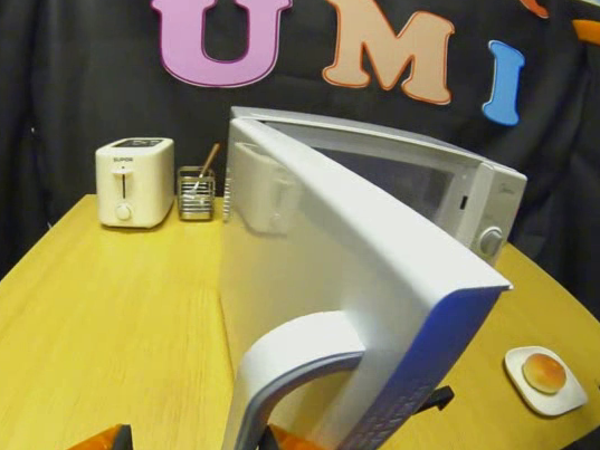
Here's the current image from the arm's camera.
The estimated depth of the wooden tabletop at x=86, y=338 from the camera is 310 mm.
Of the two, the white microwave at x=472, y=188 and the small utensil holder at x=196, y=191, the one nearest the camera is the white microwave.
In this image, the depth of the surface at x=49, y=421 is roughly 199 mm.
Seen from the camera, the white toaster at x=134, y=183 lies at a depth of 554 mm.
